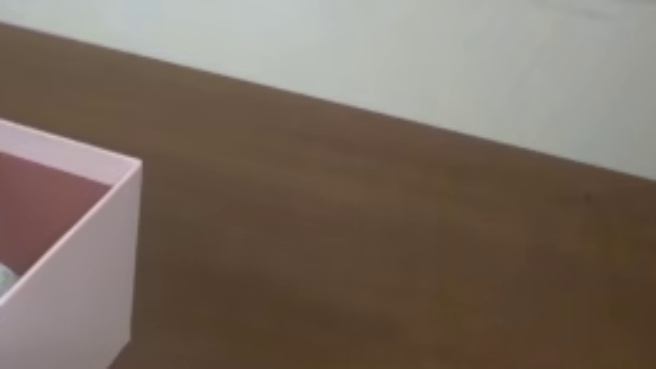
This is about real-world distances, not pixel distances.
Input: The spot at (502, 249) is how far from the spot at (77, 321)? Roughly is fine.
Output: 28 cm
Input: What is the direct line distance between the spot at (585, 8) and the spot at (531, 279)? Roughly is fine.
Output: Somewhere around 22 cm.
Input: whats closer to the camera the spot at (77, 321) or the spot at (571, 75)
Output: That would be the spot at (77, 321).
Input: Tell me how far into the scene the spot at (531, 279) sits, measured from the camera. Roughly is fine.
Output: About 47 cm.
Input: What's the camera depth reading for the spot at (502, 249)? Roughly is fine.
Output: The spot at (502, 249) sits about 49 cm away.
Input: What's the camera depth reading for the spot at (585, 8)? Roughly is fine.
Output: That's 57 cm.
